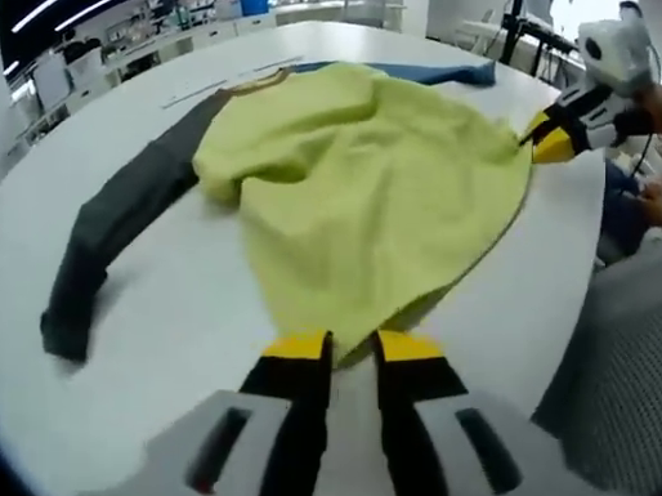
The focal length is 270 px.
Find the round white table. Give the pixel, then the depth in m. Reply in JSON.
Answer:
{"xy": [170, 314], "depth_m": 0.148}

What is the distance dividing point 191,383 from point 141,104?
21.55 inches

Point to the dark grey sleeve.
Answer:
[107, 245]

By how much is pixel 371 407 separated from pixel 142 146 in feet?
1.248

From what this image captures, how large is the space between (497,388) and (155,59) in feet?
17.727

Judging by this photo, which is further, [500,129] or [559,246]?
[500,129]

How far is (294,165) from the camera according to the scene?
0.208 meters

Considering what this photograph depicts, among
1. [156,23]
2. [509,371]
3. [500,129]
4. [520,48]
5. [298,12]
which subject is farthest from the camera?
[156,23]

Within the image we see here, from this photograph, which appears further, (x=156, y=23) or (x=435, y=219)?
(x=156, y=23)

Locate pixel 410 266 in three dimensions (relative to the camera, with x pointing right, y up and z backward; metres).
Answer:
(0.048, -0.012, -0.160)

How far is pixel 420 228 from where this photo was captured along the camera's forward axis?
177 mm

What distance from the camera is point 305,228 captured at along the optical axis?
18.2cm

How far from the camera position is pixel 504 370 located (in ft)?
0.383

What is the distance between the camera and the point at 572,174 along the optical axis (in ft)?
0.685

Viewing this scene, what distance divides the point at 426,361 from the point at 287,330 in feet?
0.254

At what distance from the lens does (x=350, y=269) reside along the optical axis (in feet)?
0.531

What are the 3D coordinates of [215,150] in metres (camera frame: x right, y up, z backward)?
(-0.116, 0.093, -0.239)

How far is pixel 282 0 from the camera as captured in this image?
3.711 metres

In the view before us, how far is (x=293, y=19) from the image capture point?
2149mm
